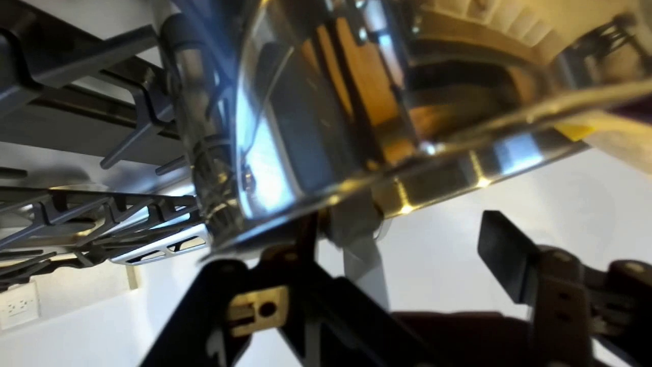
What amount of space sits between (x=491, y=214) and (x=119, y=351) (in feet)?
2.594

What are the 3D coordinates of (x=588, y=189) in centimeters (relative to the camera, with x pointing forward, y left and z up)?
(52.2, -36.2, -0.6)

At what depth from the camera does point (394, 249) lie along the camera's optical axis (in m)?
0.597

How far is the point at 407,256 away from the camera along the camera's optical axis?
0.589 meters

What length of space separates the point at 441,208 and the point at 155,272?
0.534 meters

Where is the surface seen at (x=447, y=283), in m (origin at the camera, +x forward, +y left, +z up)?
(0.568, -0.180, -0.149)

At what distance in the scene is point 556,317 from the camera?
85mm

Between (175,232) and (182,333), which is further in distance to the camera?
(175,232)

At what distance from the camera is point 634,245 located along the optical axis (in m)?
0.500

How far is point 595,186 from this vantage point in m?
0.520

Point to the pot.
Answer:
[326, 102]

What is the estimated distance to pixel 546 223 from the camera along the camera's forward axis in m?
0.534

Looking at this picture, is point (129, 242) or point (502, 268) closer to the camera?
point (502, 268)

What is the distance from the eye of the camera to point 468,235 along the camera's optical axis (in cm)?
56.4

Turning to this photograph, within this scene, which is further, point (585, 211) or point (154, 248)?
point (154, 248)

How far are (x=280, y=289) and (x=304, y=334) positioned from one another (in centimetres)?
1.5

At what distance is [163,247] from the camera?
25.86 inches

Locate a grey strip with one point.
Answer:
[362,255]

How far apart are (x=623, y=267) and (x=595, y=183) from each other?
49.8 cm
